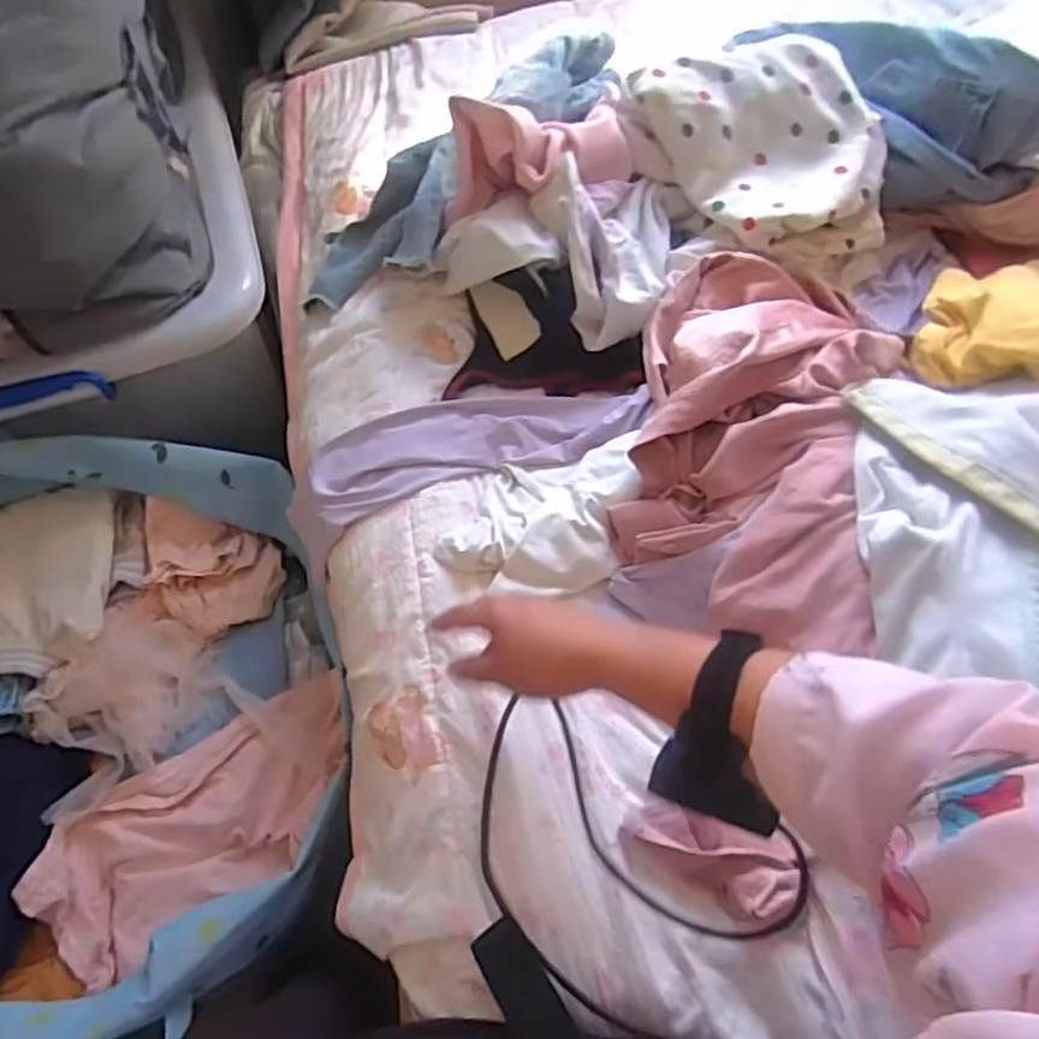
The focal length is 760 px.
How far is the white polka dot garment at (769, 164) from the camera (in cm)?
71.0
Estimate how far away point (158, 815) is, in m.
0.698
